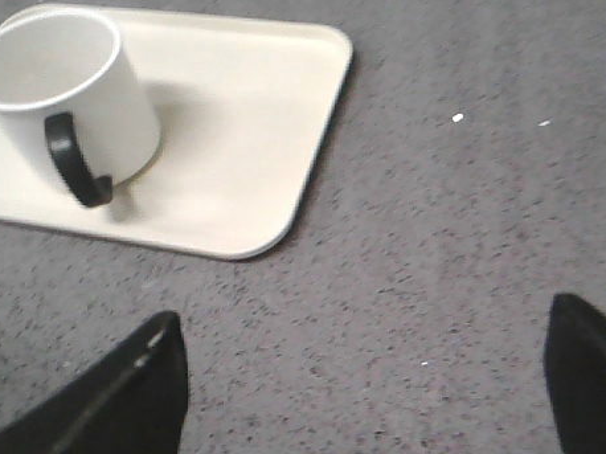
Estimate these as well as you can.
Prompt: Tell me which way, left or right, the TCP should go for the mug near column 53, row 77.
A: left
B: right
Response: A

Prompt: Suppose you drive the end effector forward by 6.1 inches. Would you still come up short of the mug near column 53, row 77?
A: Yes
B: No
Response: A

